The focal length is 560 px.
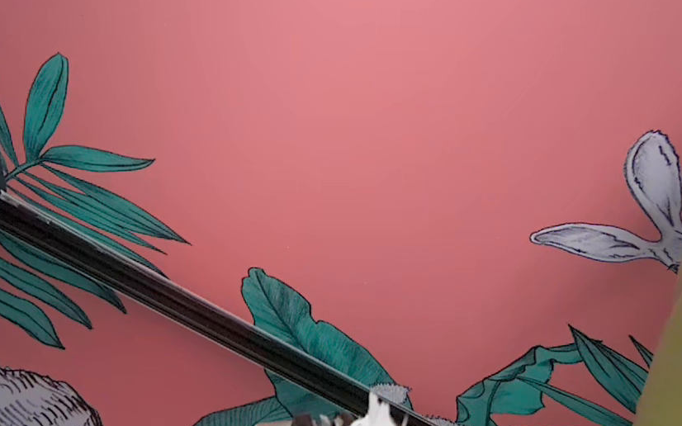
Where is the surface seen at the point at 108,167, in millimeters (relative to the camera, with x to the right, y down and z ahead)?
(-299, -56, 758)

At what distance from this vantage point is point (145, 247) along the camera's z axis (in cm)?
84.8

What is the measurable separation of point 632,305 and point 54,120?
2.337 feet

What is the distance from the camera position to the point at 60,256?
2.899 feet

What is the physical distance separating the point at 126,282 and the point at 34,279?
4.88 inches

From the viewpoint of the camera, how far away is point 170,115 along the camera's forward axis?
645mm

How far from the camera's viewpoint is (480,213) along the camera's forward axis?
1.799 ft

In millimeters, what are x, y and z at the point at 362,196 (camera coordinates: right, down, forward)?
(27, -16, 601)

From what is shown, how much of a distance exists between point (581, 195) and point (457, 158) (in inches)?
4.63

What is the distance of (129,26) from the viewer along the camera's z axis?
58.1 cm

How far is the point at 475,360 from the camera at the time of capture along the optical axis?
71.4 centimetres

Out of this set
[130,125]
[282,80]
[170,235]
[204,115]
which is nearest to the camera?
[282,80]

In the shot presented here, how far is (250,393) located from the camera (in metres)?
0.860

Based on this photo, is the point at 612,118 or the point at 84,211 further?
the point at 84,211

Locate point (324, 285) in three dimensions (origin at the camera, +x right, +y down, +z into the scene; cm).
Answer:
(-1.8, 8.8, 73.8)

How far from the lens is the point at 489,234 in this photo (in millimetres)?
561

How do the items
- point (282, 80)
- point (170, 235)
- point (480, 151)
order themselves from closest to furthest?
point (480, 151) → point (282, 80) → point (170, 235)

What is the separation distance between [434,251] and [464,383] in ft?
0.792

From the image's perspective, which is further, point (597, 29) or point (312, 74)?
point (312, 74)

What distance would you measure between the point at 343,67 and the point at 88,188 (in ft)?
1.543

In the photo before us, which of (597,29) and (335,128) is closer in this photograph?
(597,29)

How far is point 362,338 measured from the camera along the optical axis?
785mm

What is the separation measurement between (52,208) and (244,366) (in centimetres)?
36.2
